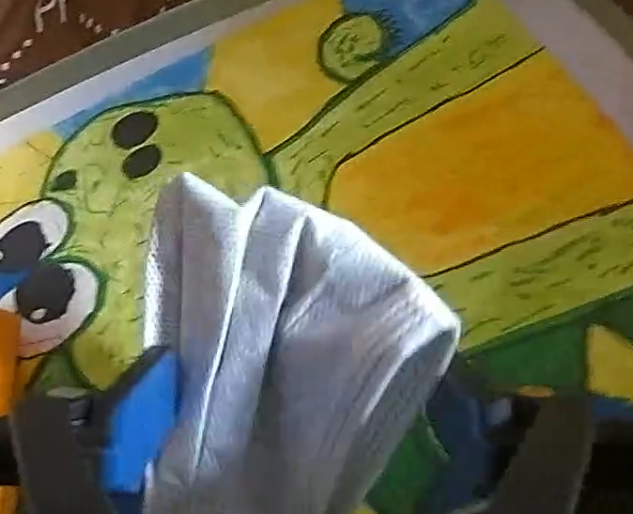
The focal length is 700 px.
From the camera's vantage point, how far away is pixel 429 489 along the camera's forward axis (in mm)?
179

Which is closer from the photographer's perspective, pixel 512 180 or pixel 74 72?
pixel 512 180

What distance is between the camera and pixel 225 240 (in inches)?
5.91

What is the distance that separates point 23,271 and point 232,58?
0.460 feet

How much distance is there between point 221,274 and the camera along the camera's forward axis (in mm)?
147

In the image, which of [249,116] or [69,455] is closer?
[69,455]

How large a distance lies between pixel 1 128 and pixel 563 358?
29.2 centimetres

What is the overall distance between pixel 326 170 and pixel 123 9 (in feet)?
0.543

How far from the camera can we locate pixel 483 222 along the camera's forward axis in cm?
23.6

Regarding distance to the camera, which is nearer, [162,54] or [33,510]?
[33,510]

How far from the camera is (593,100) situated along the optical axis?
250 millimetres

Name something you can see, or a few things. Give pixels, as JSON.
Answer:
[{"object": "pale grey-blue cloth", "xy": [292, 339]}]

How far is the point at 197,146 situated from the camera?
0.303 m

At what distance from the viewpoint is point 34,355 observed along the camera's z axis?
260mm

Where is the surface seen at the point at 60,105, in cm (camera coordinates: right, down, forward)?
(-13.2, -7.6, 33.5)

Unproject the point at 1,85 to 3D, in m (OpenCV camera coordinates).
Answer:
(-0.175, -0.092, 0.349)

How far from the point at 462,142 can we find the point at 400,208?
37 millimetres

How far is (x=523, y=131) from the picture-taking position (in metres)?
0.254
